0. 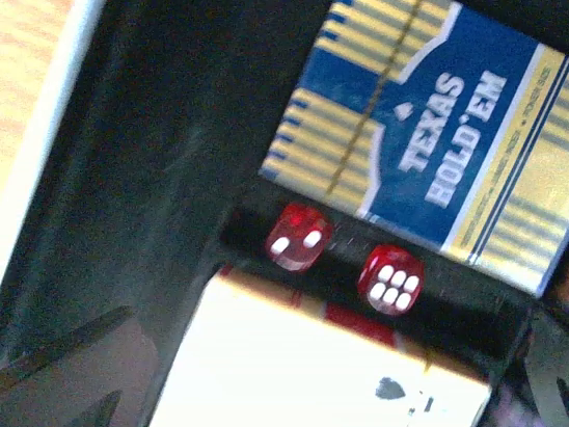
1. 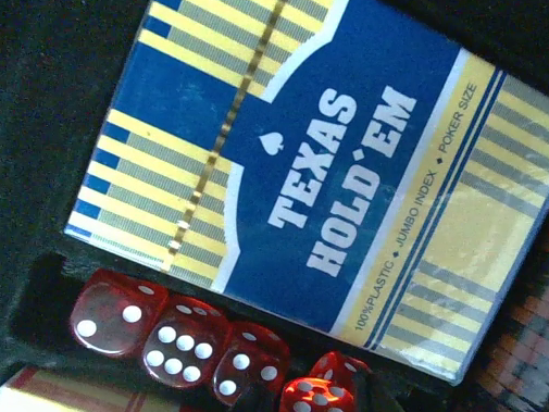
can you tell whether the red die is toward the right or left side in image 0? right
